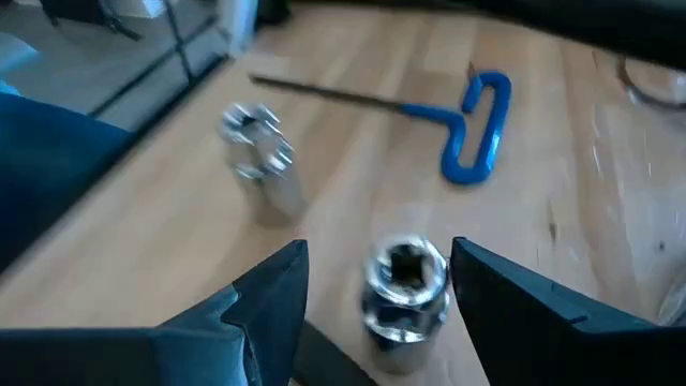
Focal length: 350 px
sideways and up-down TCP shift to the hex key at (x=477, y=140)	Right by 6 cm, up by 1 cm
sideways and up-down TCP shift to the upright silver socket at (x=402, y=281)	Right by 1 cm, down by 1 cm
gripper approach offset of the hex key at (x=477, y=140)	10 cm
